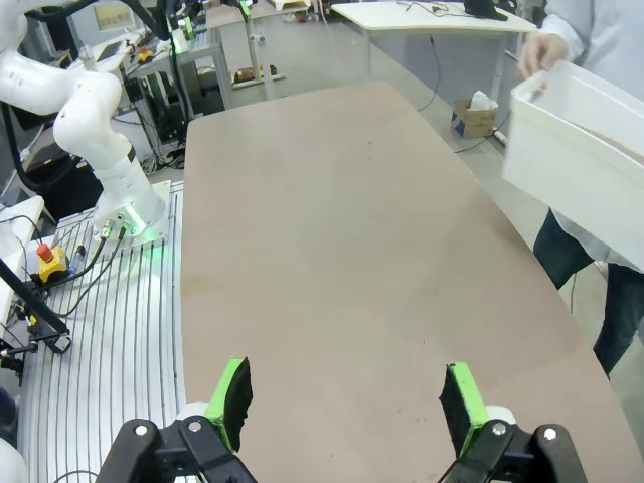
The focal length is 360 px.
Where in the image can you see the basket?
[580, 152]

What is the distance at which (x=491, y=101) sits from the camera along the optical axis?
2167 mm

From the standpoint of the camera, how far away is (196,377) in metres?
0.477

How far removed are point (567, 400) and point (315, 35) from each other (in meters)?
4.846

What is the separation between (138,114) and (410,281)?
7.458 ft

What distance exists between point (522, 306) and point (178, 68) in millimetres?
2179

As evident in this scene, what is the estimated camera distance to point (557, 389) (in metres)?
0.408

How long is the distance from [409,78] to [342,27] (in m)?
2.041

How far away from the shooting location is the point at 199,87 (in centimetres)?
241.2

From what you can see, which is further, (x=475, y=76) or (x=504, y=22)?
(x=475, y=76)

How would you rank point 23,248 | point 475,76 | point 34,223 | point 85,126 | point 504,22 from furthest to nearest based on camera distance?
1. point 475,76
2. point 504,22
3. point 34,223
4. point 23,248
5. point 85,126

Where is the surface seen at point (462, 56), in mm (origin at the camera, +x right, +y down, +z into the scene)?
(1143, -1602, 2506)

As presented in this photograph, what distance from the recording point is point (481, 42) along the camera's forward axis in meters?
2.241

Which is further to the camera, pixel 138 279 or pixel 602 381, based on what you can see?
pixel 138 279

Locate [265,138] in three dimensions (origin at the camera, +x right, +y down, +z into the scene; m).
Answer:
(-0.141, -0.281, 0.851)

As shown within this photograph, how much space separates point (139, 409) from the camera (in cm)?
58.0

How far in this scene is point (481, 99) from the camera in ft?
7.172

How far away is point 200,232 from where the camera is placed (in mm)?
662
